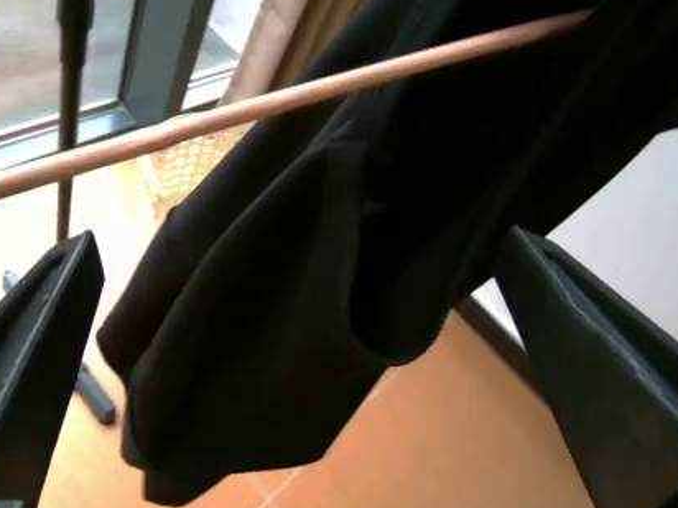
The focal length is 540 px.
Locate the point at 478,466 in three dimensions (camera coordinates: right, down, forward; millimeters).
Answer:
(330, 518, 1336)

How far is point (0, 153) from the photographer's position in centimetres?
118.1

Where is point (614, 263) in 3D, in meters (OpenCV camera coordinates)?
(0.627, 0.025, 1.331)

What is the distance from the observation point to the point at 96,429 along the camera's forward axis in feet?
3.22

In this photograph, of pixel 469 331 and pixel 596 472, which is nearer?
pixel 596 472

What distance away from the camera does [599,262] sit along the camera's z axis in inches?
53.35

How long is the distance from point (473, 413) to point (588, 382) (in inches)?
54.56

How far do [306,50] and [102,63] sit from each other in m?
0.52

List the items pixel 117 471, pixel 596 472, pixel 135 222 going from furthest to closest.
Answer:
pixel 135 222, pixel 117 471, pixel 596 472

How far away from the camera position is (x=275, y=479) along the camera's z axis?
1096 mm

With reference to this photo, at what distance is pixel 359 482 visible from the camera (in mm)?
1173

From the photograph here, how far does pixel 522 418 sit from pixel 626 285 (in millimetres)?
436

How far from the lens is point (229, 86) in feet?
4.45

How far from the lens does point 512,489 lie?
134.0cm

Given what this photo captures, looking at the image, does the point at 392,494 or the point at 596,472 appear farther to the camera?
the point at 392,494

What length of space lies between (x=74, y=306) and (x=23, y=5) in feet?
3.94

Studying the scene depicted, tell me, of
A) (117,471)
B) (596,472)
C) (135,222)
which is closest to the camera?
(596,472)

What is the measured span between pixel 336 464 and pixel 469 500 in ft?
1.11

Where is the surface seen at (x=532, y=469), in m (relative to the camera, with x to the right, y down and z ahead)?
(0.477, 0.545, 1.400)

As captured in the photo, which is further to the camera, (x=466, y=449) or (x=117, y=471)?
(x=466, y=449)

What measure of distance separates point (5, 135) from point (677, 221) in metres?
1.53

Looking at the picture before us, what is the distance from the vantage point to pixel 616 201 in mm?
1287

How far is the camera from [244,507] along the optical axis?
1029 millimetres
